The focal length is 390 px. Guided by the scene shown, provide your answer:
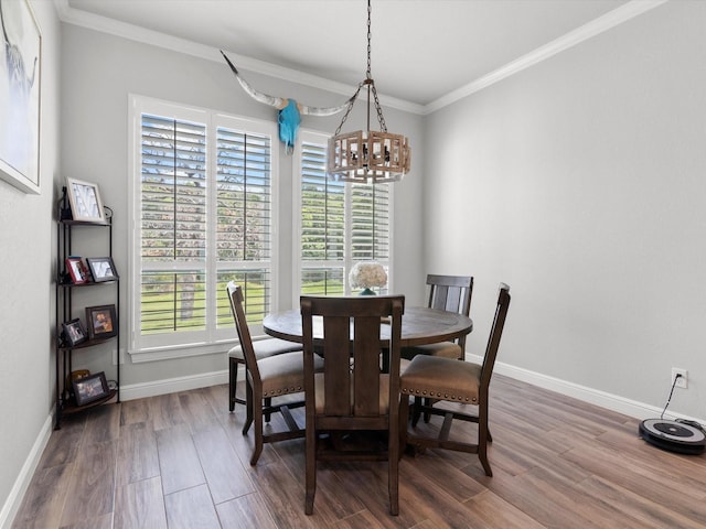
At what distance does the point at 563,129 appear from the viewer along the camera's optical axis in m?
3.26

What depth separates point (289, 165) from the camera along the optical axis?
12.4 feet

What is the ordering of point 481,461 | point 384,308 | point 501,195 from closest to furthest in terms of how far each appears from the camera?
1. point 384,308
2. point 481,461
3. point 501,195

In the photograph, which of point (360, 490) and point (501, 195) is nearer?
point (360, 490)

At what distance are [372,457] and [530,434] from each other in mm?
1202

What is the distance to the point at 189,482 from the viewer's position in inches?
78.1

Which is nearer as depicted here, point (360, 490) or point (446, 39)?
point (360, 490)

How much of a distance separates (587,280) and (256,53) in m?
3.34

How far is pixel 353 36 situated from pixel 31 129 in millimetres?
2324

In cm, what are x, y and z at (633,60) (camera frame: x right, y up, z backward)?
(199, 145, -280)

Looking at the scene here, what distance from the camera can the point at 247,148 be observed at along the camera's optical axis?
3549mm

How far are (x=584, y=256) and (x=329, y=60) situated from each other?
2.74 m

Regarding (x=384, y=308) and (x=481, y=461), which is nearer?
(x=384, y=308)

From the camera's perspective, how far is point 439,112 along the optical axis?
4.52 metres

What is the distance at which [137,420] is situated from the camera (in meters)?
2.72

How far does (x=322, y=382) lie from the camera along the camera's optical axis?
2.03m

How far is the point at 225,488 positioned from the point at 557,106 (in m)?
3.63

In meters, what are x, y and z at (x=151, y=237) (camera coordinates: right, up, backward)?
(-1.61, 0.22, -3.15)

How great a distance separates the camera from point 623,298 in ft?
9.41

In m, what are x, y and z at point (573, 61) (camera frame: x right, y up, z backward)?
(1.77, 1.64, -3.18)

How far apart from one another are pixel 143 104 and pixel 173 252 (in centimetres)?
119

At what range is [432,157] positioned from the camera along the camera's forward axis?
4.62 metres

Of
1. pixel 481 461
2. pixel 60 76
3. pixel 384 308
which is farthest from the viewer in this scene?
pixel 60 76
